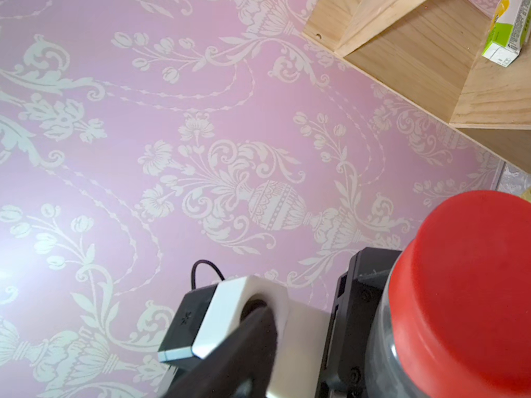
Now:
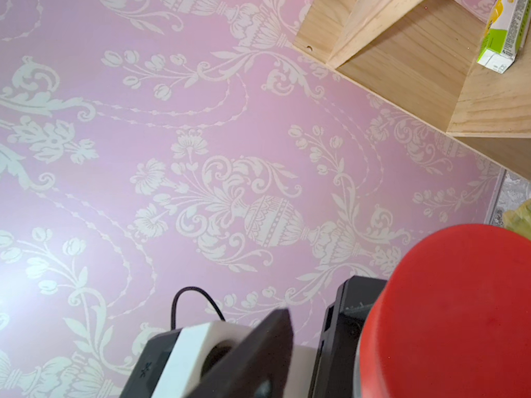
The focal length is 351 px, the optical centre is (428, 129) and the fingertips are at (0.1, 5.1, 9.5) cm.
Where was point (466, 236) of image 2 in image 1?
[482, 201]
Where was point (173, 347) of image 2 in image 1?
[211, 298]
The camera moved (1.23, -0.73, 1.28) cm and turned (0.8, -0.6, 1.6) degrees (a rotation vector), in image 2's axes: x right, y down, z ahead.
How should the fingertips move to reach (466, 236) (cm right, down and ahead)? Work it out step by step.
Match in image 1: (482, 201)
Lens distortion: small
With the camera's turn undone = (482, 201) rotated by (-0.8, 0.6, -1.6) degrees = (488, 205)
Shift in y = 205 - 236 = -31 px
Pixels from centre = 205 - 129 = 76 px
Depth = (focal length * move down - pixels from centre * move ahead) / shift = (351 * (-0.73) - 76 * 1.28) / (-31) = (-256.23 - 97.28) / (-31) = -353.51 / (-31) = 11.4 cm
Right of the camera ≈ 1.2 cm
Down from the camera ≈ 3.3 cm
Offset = (right, down, depth) - fingertips = (1.2, 3.3, 11.4) - (0.1, 5.1, 9.5) = (1.1, -1.8, 1.9) cm
Between the fingers? no
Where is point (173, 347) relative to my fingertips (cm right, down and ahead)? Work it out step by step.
Match in image 1: (211, 298)
Lens distortion: small
With the camera's turn undone = (211, 298) rotated by (-0.8, 0.6, -1.6) degrees = (219, 309)
Shift in x = 219 - 173 = 46 px
Pixels from centre = 219 - 428 = -209 px
Depth = (focal length * move right - pixels from centre * move ahead) / shift = (351 * 1.23 - (-209) * 1.28) / 46 = (431.73 - (-267.52)) / 46 = 699.25 / 46 = 15.2 cm
Right of the camera ≈ -11.1 cm
Down from the camera ≈ 8.9 cm
Offset = (right, down, depth) - fingertips = (-11.1, 8.9, 15.2) - (0.1, 5.1, 9.5) = (-11.2, 3.8, 5.7) cm
Between the fingers? no
